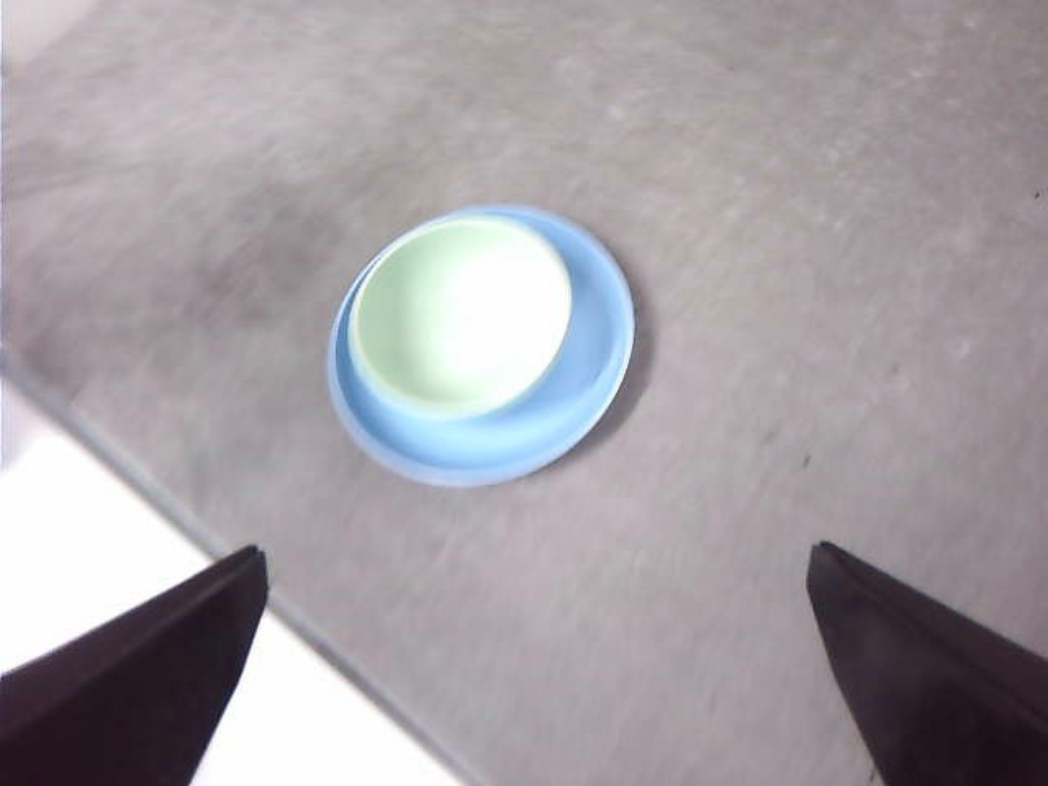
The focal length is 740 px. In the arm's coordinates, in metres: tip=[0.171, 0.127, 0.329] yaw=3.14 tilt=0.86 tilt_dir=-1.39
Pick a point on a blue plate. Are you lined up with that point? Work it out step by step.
Blue plate: at (500, 446)
Going straight down, the gripper lands at: (654, 706)
Error right in the image ≈ -0.084 m
Error up in the image ≈ 0.148 m
Image right, in the arm's axes = (cos(yaw), sin(yaw)) = (cos(3.14), sin(3.14)) = (-1.000, 0.002)
Image up, in the arm's axes = (-sin(yaw), cos(yaw)) = (-0.002, -1.000)
Move = error right × image right + error up × image up = -0.084 × (-1.000, 0.002) + 0.148 × (-0.002, -1.000) = (0.084, -0.148) m
Target = tip + move = (0.171, 0.127) + (0.084, -0.148) = (0.255, -0.021) m
Distance to move = √(0.084² + (-0.148)²) = 0.170 m
Lined up (within 0.02 m)? 0.170 ≥ 0.02, so no
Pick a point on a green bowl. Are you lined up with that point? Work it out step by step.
Green bowl: at (460, 315)
Going straight down, the gripper lands at: (654, 706)
Error right in the image ≈ -0.110 m
Error up in the image ≈ 0.239 m
Image right, in the arm's axes = (cos(yaw), sin(yaw)) = (cos(3.14), sin(3.14)) = (-1.000, 0.002)
Image up, in the arm's axes = (-sin(yaw), cos(yaw)) = (-0.002, -1.000)
Move = error right × image right + error up × image up = -0.110 × (-1.000, 0.002) + 0.239 × (-0.002, -1.000) = (0.110, -0.239) m
Target = tip + move = (0.171, 0.127) + (0.110, -0.239) = (0.281, -0.112) m
Distance to move = √(0.110² + (-0.239)²) = 0.263 m
Lined up (within 0.02 m)? 0.263 ≥ 0.02, so no
